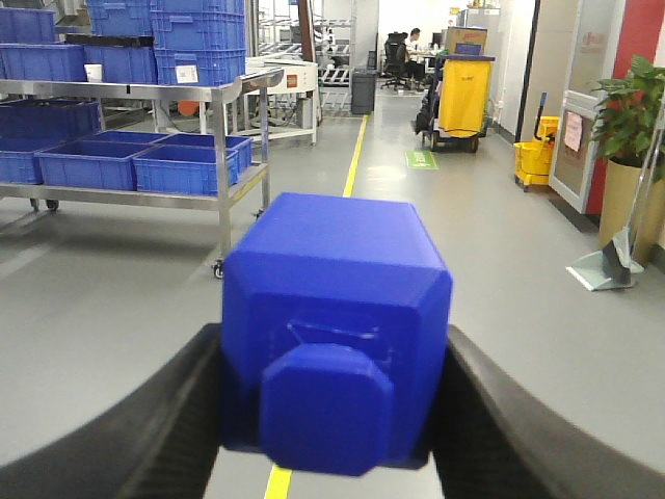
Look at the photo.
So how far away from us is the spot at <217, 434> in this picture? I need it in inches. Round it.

Seen from the camera, the spot at <217, 434> lies at a depth of 4in.

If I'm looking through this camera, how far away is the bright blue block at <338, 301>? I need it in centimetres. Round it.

From the lens, the bright blue block at <338, 301> is about 10cm away.

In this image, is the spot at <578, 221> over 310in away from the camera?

nope

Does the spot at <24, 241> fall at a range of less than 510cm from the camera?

yep

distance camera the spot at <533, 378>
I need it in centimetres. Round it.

In camera coordinates, the spot at <533, 378> has a depth of 181cm.

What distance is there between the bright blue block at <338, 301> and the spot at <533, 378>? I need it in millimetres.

The segment joining the bright blue block at <338, 301> and the spot at <533, 378> has a length of 1915mm.

